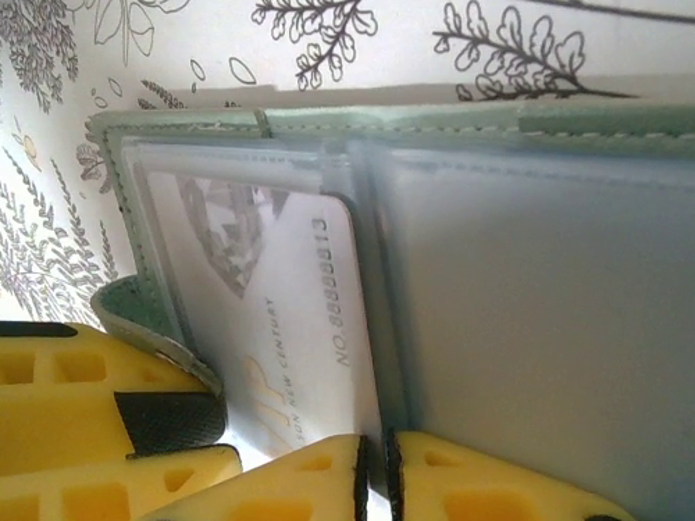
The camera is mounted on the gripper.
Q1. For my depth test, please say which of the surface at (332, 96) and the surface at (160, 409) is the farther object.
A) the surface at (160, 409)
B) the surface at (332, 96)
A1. A)

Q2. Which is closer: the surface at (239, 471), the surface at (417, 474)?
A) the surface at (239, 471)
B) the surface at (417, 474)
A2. B)

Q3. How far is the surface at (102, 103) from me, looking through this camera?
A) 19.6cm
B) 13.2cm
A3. B)

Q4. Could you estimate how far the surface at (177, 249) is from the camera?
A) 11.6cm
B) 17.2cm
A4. A)

